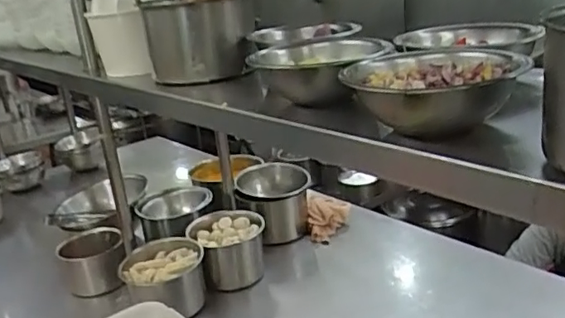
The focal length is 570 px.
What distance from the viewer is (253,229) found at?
1.140m

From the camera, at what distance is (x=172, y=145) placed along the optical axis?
6.653 ft

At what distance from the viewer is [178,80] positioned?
80.2 centimetres

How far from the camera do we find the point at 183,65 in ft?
2.558

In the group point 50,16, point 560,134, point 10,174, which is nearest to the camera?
point 560,134

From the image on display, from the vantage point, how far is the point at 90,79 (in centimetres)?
91.8

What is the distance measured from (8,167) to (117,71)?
0.952 metres

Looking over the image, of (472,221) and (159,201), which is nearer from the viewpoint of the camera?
(159,201)

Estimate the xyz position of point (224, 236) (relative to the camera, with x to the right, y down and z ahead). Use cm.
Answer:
(-11.6, 15.6, 115.3)

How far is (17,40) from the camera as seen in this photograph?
1290 mm

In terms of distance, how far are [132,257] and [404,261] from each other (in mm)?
544

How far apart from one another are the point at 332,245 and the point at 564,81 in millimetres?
945

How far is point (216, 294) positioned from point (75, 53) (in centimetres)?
54.5

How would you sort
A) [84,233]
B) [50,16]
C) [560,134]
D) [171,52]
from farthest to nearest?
[84,233] → [50,16] → [171,52] → [560,134]

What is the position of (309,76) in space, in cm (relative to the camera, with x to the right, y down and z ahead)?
(2.7, -8.2, 56.8)

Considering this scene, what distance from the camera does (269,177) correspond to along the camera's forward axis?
54.74 inches

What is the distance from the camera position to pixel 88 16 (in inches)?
34.93

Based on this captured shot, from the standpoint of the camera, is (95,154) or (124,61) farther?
(95,154)

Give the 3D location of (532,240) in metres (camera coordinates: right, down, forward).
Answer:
(0.680, 0.222, 1.562)

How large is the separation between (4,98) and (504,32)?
242.8 centimetres

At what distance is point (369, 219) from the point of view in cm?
133.8

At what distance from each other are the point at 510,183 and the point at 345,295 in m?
0.753
